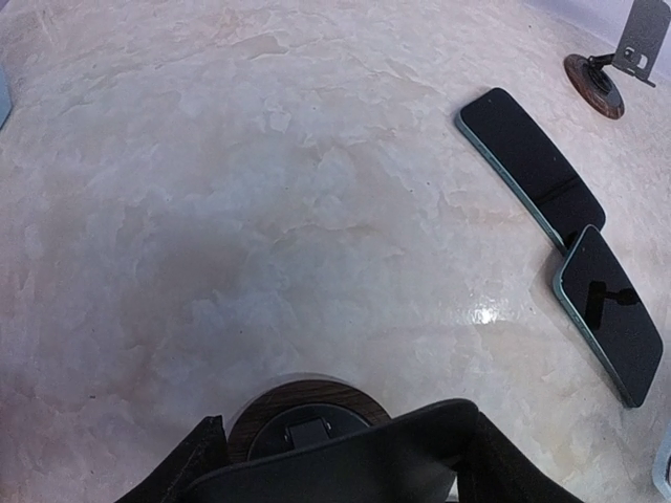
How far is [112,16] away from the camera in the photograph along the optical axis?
9.56 inches

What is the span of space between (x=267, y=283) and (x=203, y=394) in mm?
69

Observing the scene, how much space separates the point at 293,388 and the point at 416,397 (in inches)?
2.70

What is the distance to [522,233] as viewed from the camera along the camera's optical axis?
0.238 m

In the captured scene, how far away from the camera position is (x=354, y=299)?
20.3 cm

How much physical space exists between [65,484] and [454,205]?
0.967 ft

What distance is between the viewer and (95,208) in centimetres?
19.2

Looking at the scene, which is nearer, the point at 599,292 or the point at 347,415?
the point at 347,415

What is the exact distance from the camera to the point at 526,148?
0.253 metres

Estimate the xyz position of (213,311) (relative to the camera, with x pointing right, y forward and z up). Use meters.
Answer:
(-0.065, 0.187, -0.031)

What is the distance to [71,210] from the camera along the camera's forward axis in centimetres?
18.8

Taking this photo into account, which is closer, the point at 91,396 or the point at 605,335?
the point at 91,396

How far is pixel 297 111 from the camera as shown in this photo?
23.6 centimetres

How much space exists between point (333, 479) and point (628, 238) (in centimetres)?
33.5

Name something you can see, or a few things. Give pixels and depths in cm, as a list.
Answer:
- phone stand (304, 417): 16.8 cm

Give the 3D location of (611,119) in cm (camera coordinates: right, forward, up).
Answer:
(30.8, 31.6, 14.8)

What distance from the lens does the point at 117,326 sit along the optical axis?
17.4cm
